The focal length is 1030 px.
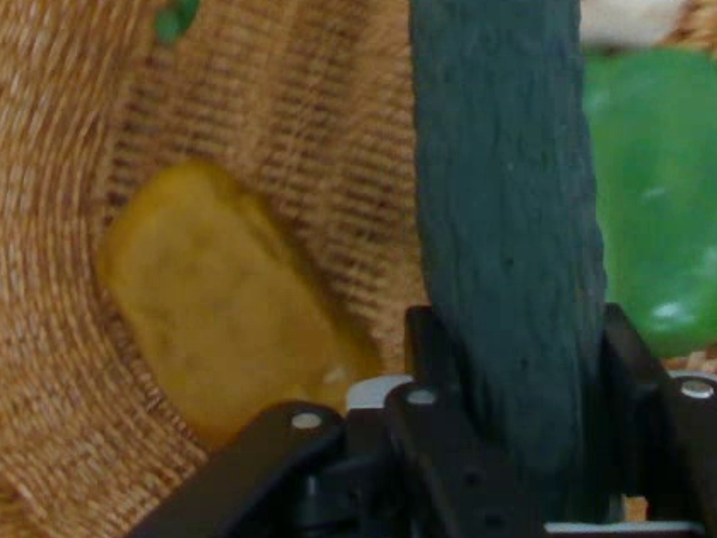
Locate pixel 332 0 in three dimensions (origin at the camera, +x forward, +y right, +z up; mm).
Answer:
(327, -8, 85)

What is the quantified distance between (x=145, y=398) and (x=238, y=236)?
0.073m

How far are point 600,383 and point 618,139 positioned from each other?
0.333 ft

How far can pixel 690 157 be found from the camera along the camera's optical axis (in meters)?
0.257

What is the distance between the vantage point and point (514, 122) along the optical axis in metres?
0.168

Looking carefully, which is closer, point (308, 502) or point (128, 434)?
point (308, 502)

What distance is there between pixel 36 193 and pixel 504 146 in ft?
0.618

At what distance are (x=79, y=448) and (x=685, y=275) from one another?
0.578 feet

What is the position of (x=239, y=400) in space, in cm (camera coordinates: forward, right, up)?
(27.3, -3.1, -3.5)

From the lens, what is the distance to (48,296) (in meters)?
0.314

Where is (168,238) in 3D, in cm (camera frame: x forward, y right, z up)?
(27.7, -5.1, 0.8)

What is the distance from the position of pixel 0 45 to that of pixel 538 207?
19.2 cm

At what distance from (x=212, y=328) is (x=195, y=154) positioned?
74 mm

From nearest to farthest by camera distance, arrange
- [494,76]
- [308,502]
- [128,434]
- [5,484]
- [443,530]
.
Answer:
1. [443,530]
2. [308,502]
3. [494,76]
4. [5,484]
5. [128,434]

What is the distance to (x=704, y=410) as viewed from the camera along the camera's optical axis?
0.141 meters

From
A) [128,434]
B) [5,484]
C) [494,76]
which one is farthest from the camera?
[128,434]

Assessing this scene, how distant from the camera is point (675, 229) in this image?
0.256 m

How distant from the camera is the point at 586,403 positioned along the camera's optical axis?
0.172 meters

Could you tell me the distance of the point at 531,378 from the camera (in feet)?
0.556

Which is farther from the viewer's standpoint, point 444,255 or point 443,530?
point 444,255

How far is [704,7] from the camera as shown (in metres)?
0.323

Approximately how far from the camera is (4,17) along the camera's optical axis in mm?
295

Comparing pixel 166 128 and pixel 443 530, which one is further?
pixel 166 128
